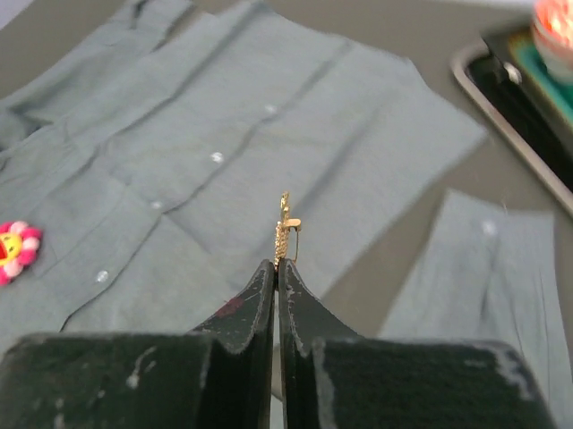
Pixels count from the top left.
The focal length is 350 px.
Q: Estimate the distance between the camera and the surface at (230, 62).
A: 0.463 m
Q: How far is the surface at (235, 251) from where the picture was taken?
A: 0.339 m
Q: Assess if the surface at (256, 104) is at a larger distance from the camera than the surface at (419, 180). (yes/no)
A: yes
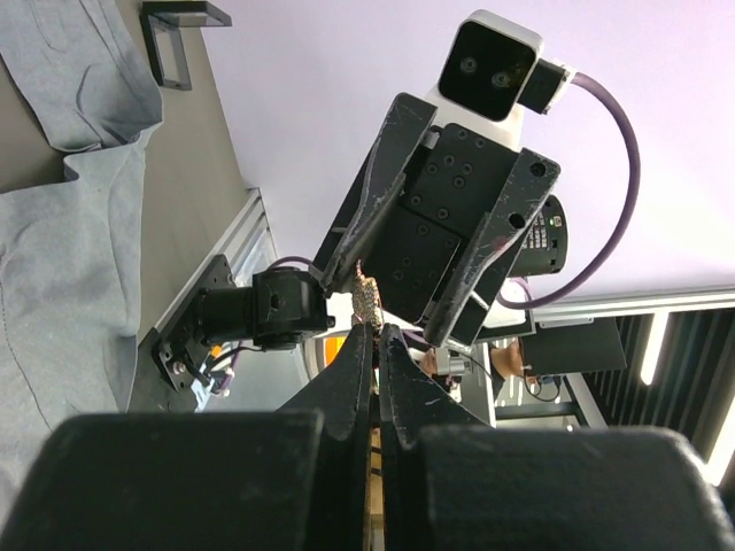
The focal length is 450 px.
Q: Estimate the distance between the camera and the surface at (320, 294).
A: 0.496 m
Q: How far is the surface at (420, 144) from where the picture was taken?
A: 0.226 m
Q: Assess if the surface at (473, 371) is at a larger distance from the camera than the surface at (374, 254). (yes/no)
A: yes
